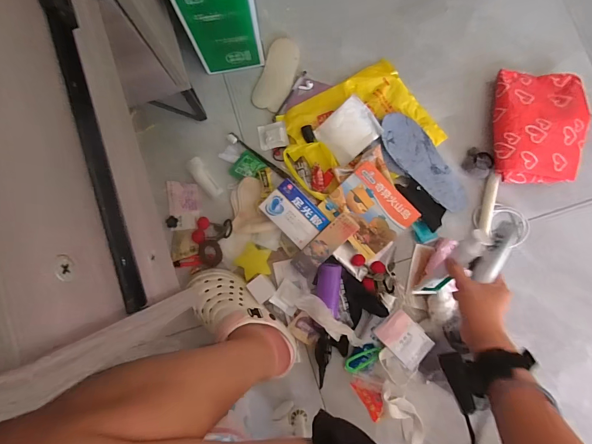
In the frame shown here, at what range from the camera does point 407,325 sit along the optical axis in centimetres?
61.4

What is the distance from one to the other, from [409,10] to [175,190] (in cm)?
66.9

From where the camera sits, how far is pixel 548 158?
2.160 ft

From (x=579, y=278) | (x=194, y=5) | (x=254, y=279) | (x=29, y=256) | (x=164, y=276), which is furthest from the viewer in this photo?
(x=579, y=278)

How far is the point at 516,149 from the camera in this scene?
63.7 cm

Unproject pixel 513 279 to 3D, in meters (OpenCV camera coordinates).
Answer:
(0.460, 0.121, 0.675)

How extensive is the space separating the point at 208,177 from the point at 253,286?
24.5 centimetres

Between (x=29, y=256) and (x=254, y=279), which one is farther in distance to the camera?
(x=254, y=279)

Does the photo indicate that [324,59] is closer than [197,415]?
No

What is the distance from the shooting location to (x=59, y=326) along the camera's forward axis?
0.14 metres

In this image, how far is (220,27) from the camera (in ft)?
1.81

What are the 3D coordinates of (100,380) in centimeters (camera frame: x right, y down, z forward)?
(-15.8, 12.7, 25.5)

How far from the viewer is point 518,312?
66.9 centimetres

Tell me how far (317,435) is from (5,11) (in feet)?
1.46

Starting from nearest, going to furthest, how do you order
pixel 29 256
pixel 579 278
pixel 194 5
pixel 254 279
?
pixel 29 256 < pixel 194 5 < pixel 254 279 < pixel 579 278

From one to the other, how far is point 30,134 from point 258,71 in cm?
60.5

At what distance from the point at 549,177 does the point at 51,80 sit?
2.765ft

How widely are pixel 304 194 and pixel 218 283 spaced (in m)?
0.24

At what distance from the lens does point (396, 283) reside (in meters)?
0.65

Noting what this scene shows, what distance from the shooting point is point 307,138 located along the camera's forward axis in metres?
0.68

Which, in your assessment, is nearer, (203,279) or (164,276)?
(164,276)

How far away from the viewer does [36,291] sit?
0.13 metres

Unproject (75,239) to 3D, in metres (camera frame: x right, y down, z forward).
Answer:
(-0.118, 0.009, 0.167)
